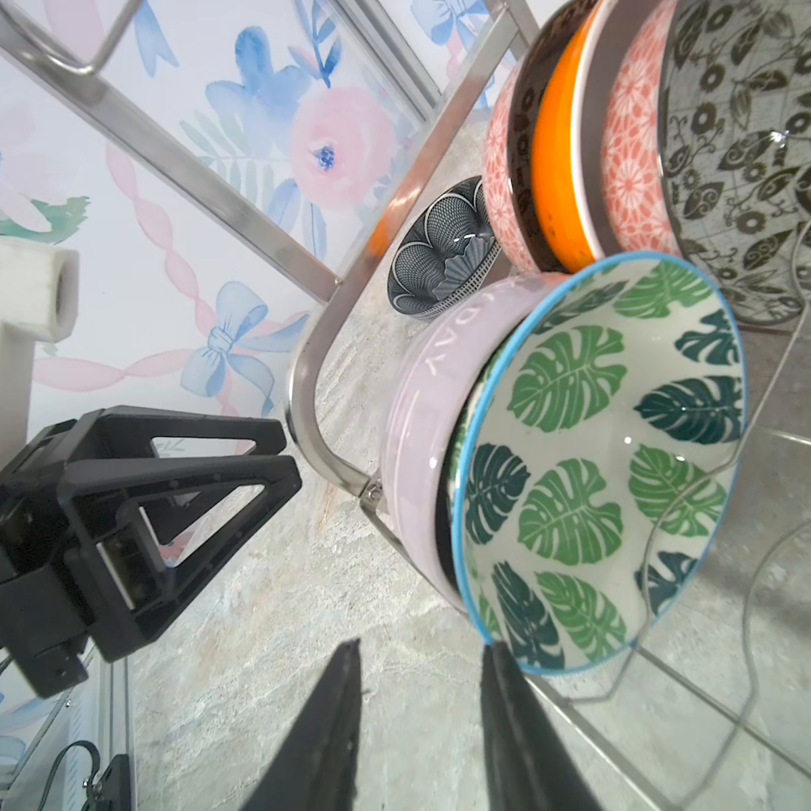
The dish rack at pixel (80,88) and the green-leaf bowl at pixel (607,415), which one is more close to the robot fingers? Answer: The green-leaf bowl
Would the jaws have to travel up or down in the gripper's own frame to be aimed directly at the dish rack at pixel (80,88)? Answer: Up
